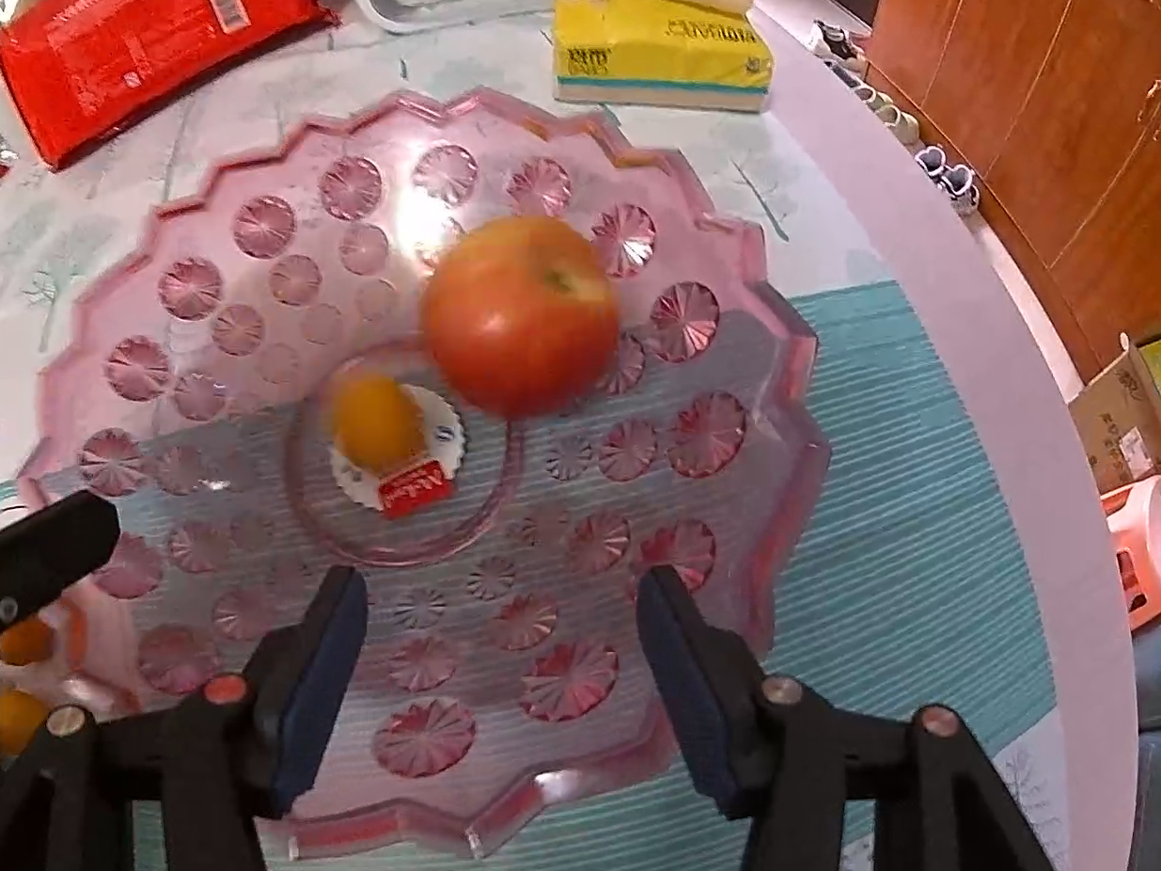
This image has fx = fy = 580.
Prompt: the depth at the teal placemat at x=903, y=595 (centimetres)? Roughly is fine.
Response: 18

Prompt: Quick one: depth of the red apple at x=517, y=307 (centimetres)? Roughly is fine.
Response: 17

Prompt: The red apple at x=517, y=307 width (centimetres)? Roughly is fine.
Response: 6

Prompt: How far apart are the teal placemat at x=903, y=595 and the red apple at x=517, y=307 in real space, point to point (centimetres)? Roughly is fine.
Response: 18

